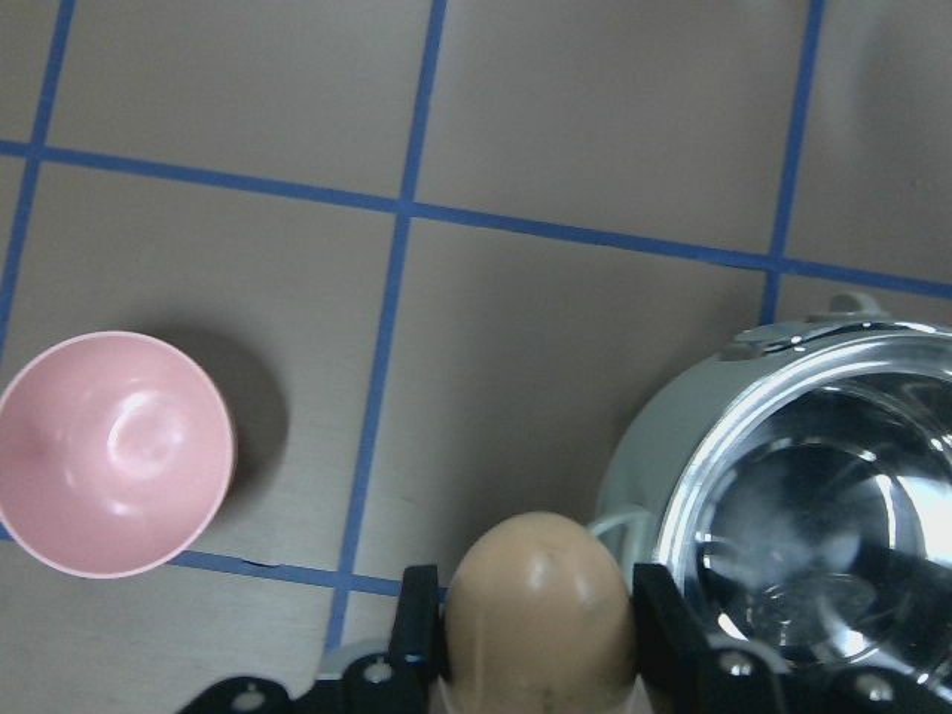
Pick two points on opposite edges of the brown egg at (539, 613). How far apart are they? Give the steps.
Real span ≈ 3.8 cm
Edges: (445, 613), (632, 613)
Span in the image = 632 - 445 = 187 px
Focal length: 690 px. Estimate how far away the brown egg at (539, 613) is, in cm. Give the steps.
Depth = focal length * real span / span in the image = 690 * 3.8 / 187 = 14.0 cm
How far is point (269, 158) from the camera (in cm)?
43.9
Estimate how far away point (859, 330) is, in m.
0.322
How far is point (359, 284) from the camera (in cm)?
43.6
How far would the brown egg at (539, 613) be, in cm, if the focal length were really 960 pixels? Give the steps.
Depth = focal length * real span / span in the image = 960 * 3.8 / 187 = 19.5 cm
